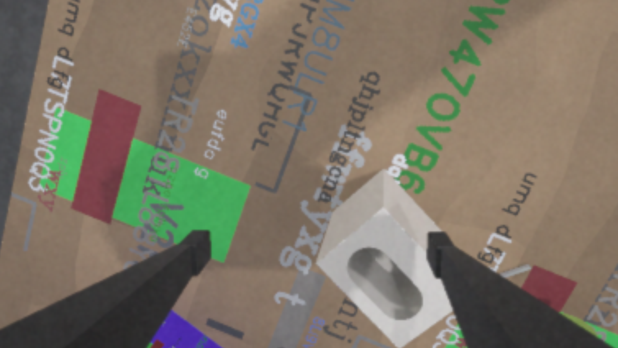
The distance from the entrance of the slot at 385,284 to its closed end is 4.2 cm.
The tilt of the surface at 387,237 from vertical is 90°.
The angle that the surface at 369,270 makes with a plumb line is 0°.
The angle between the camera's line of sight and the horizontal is 70°.
